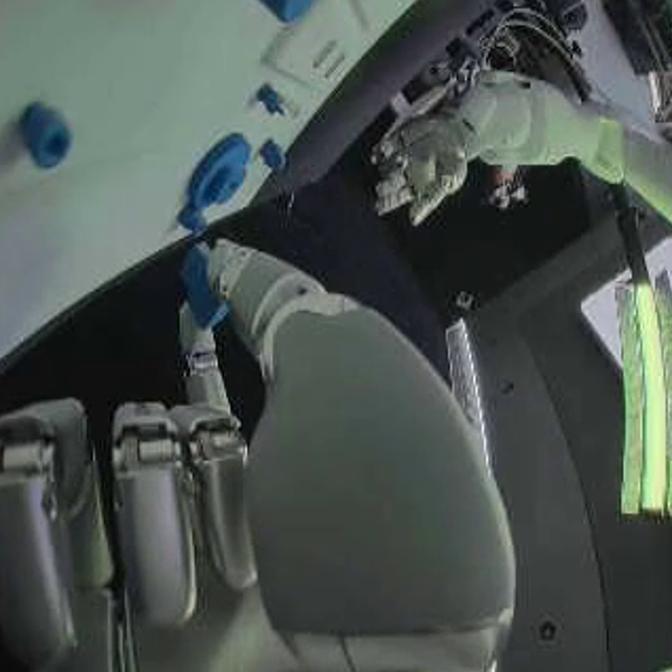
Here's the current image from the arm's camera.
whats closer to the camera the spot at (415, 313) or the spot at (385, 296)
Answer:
the spot at (385, 296)
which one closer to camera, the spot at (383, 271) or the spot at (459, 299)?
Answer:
the spot at (383, 271)
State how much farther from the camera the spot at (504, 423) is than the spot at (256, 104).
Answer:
1.82 m
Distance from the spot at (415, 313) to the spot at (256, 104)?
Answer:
2.04 m
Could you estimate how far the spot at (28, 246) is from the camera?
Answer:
0.08 m
